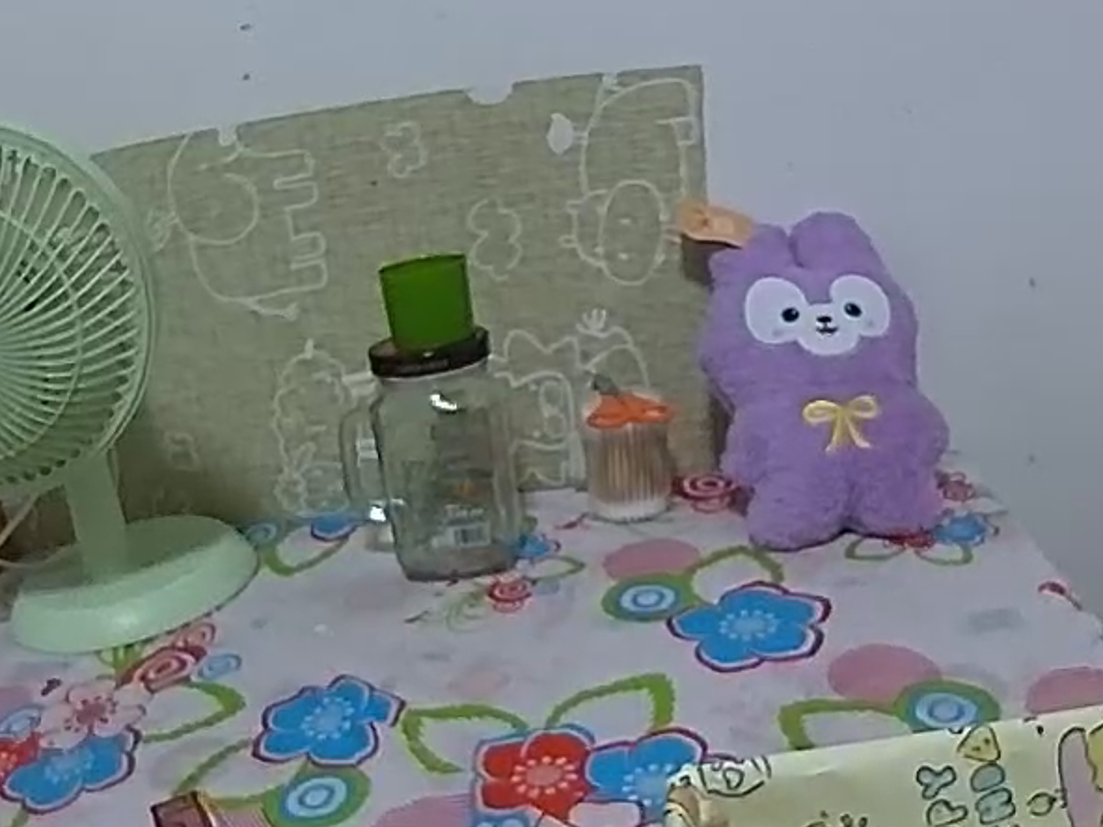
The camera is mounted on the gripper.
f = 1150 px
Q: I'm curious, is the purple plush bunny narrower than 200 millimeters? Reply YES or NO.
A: YES
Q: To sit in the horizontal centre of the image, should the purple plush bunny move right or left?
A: left
